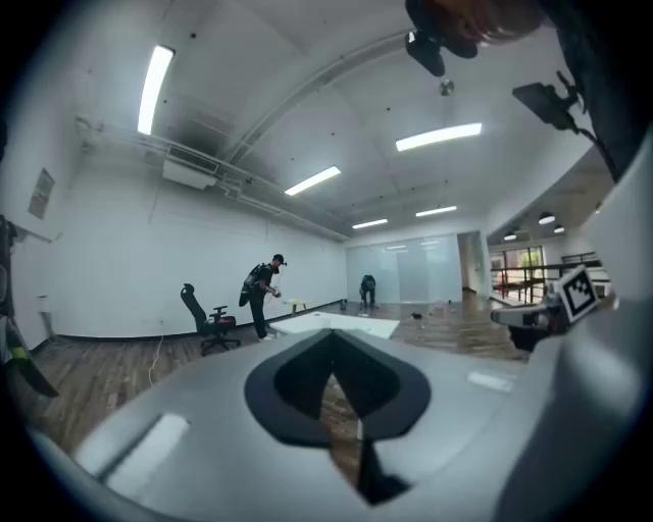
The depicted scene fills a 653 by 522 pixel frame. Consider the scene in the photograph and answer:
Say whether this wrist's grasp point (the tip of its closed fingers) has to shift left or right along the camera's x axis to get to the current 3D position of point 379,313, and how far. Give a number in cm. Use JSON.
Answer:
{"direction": "right", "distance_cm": 136.6}

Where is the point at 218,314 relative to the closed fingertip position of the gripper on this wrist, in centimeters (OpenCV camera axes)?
(-148.7, 73.0, 164.5)

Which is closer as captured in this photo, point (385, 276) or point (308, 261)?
point (308, 261)

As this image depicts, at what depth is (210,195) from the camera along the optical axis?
2547mm

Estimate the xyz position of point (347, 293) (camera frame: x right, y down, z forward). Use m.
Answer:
(0.768, 1.493, 6.167)

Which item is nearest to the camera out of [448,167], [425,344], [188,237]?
[425,344]

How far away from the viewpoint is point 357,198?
470.7cm

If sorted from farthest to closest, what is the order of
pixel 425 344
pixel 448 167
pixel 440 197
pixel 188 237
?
pixel 440 197, pixel 448 167, pixel 188 237, pixel 425 344

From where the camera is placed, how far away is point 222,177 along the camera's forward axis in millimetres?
2280

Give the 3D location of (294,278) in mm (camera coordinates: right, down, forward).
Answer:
(-958, 623, 4231)

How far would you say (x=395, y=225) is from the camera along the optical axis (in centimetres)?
537.4

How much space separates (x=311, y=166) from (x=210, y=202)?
2.257 meters

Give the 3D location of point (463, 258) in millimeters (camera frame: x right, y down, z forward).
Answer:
(5307, 73, 4936)

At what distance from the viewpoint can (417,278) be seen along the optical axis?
478.4 centimetres

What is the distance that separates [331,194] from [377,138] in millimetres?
2236

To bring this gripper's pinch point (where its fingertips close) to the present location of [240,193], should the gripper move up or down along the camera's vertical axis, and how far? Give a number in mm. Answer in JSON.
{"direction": "up", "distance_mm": 1256}

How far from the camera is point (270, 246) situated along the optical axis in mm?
3718

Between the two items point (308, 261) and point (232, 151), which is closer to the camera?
point (232, 151)

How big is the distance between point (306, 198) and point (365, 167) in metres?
2.056

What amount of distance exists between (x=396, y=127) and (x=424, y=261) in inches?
161.99

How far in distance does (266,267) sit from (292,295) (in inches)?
72.03

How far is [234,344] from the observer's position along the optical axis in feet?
6.827

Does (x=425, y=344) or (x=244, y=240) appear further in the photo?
(x=244, y=240)

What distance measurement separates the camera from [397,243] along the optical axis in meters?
5.283

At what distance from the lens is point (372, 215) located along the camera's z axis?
571.7cm

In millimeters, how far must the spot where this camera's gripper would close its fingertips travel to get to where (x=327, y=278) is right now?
5365

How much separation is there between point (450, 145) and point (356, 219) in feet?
13.367
